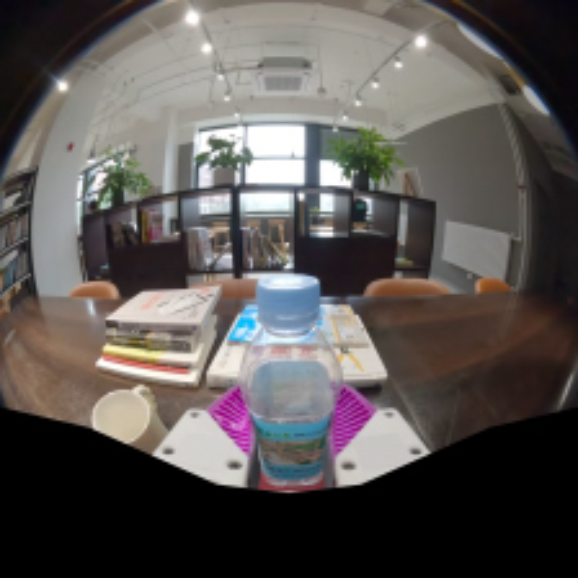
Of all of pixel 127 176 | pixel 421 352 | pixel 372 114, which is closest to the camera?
pixel 421 352

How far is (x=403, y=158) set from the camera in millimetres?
4095

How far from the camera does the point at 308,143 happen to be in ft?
16.51

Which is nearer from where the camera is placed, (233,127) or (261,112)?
(261,112)

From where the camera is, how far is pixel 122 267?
4.556ft

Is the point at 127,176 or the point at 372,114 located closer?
the point at 127,176

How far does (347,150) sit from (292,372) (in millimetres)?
1763

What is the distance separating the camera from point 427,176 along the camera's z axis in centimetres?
344.4

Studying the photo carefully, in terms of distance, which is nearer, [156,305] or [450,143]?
[156,305]

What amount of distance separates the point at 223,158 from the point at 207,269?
842mm

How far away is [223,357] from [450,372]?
0.42 m

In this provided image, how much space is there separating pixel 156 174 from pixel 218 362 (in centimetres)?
575.8

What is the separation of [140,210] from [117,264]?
472 mm

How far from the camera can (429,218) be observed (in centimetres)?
151.7

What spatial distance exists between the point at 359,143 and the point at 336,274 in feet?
3.27

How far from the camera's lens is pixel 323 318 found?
0.49 m

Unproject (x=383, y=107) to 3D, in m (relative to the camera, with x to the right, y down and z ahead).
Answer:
(2.356, -4.571, 3.857)

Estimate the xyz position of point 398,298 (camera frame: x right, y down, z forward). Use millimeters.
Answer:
(371, 33, 708)

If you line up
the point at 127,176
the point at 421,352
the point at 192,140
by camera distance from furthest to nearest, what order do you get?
the point at 192,140, the point at 127,176, the point at 421,352

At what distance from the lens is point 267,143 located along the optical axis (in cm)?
497.9

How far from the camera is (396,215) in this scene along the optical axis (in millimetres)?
1496

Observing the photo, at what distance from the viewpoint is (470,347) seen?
1.281 ft

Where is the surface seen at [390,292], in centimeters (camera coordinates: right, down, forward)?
(36.1, 1.6, 75.2)
